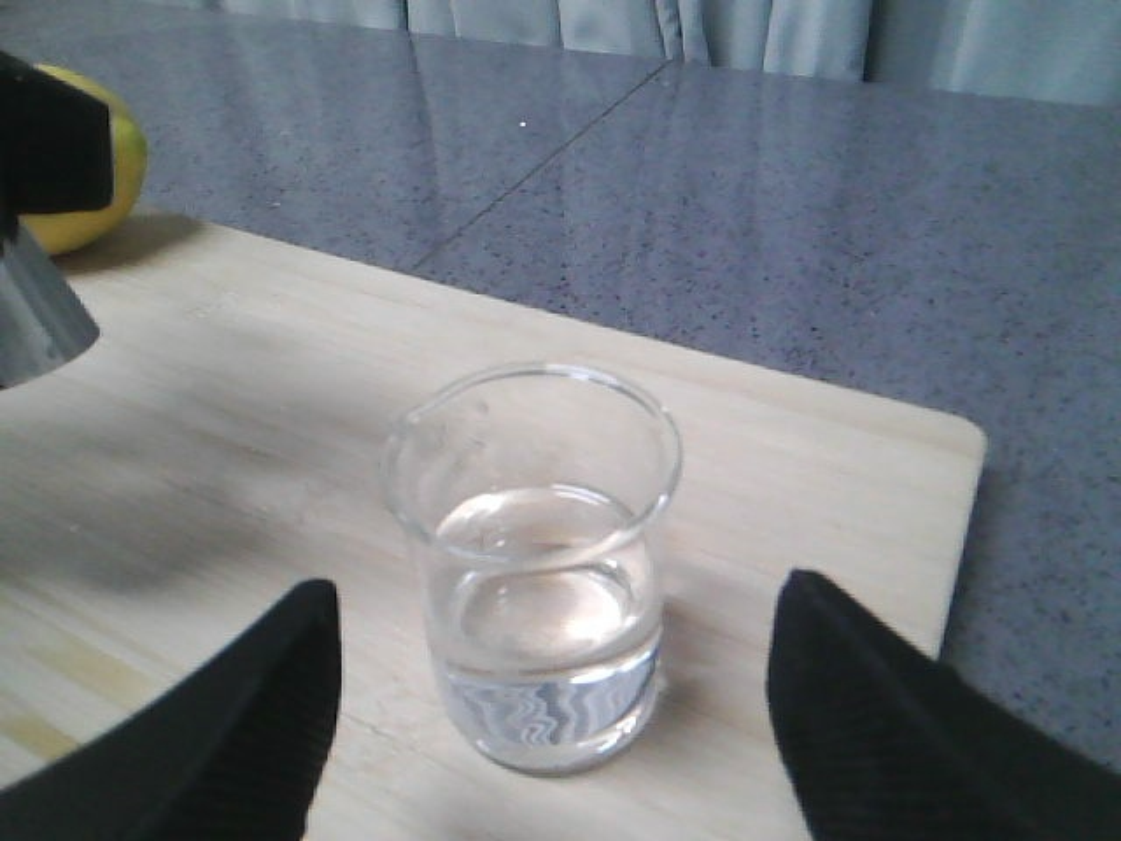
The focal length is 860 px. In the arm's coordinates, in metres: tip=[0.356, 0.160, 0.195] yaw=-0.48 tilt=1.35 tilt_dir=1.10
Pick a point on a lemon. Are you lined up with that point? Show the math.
Lemon: pixel (60, 232)
Spot straight below the gripper: (587, 839)
Error right in the image ≈ -0.178 m
Error up in the image ≈ 0.212 m
Image right, in the arm's axes = (cos(yaw), sin(yaw)) = (cos(-0.48), sin(-0.48)) = (0.887, -0.462)
Image up, in the arm's axes = (-sin(yaw), cos(yaw)) = (0.462, 0.887)
Move = error right × image right + error up × image up = -0.178 × (0.887, -0.462) + 0.212 × (0.462, 0.887) = (-0.060, 0.270) m
Target = tip + move = (0.356, 0.160) + (-0.060, 0.270) = (0.296, 0.430) m
Distance to move = √((-0.060)² + 0.270²) = 0.277 m
Lined up (within 0.02 m)? 0.277 ≥ 0.02, so no
